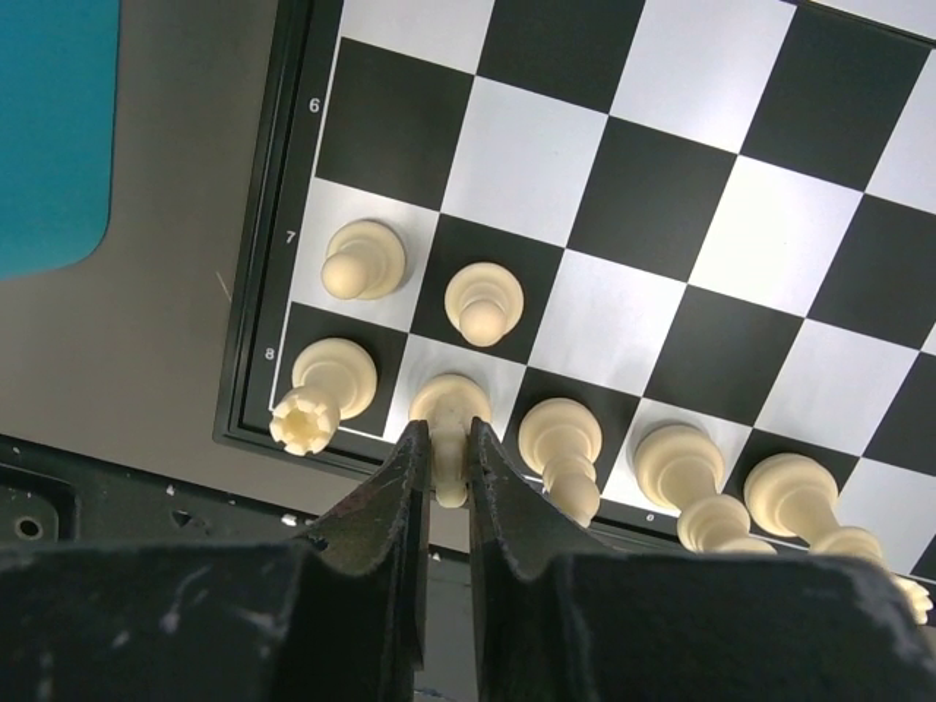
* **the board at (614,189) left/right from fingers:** Right 0.043 m
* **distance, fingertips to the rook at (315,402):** 0.036 m
